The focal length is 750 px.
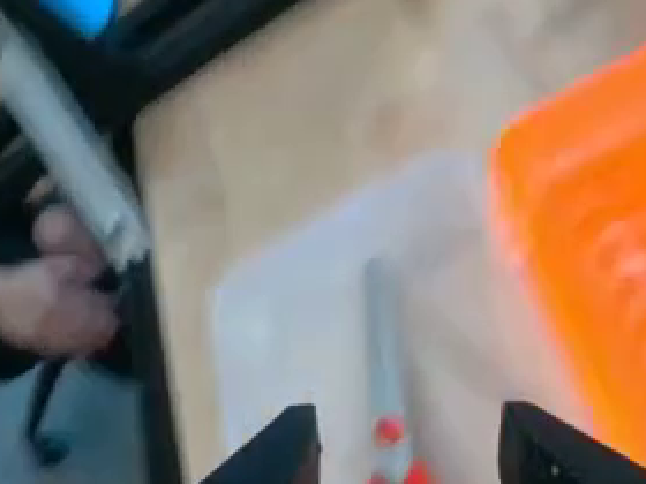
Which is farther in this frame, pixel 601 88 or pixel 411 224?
pixel 411 224

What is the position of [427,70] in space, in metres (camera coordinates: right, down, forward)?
(0.053, -0.086, 0.384)

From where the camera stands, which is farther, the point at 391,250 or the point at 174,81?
the point at 174,81

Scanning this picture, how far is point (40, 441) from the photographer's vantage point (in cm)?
159.7

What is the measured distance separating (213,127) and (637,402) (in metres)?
0.289

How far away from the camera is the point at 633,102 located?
0.973 feet

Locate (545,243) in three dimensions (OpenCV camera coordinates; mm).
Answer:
(89, 1, 297)

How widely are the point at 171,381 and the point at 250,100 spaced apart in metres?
0.171

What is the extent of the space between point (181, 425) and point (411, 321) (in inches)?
4.99

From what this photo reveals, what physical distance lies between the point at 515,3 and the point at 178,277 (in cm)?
22.2

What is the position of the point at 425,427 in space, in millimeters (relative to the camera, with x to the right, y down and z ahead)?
(42, 75, 296)

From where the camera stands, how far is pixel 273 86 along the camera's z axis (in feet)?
1.439

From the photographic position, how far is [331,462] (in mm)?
309

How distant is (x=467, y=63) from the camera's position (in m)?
0.373

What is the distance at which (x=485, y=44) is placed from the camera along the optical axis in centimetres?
37.2

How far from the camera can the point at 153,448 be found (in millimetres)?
362

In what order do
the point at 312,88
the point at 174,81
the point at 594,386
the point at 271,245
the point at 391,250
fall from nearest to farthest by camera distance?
the point at 594,386 < the point at 391,250 < the point at 271,245 < the point at 312,88 < the point at 174,81

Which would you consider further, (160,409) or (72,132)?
(72,132)

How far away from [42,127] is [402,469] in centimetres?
28.1

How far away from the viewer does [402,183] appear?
1.180ft

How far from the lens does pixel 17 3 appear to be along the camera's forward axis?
0.422 metres

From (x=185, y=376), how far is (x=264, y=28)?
0.221 meters

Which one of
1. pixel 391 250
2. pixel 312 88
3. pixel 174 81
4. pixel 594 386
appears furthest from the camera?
pixel 174 81
